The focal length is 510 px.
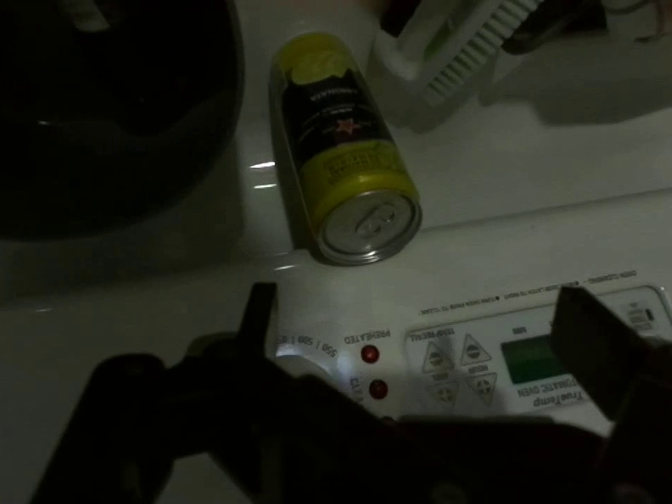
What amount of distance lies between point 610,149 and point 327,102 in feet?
0.888

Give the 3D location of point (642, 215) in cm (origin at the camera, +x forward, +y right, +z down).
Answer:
(30.5, 17.8, -2.1)

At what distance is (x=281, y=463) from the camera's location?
0.322 ft

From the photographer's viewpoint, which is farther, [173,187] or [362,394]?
[362,394]

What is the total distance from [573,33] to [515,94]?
5.4 cm

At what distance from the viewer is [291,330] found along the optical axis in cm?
25.8

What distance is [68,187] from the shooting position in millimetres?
248

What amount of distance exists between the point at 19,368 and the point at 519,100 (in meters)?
0.379

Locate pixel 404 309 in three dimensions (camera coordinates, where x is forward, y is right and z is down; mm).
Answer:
(267, 35, 30)

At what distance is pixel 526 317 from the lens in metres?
0.274

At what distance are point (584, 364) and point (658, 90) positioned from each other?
376mm

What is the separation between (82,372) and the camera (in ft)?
0.801

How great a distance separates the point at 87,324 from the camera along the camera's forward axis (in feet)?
0.824

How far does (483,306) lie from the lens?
0.272 meters

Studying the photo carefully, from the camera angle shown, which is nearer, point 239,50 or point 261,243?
point 239,50

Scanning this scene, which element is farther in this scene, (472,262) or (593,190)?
(593,190)

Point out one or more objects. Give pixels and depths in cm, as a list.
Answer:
- brush (463, 49): 31.6 cm

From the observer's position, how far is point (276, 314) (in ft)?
0.492
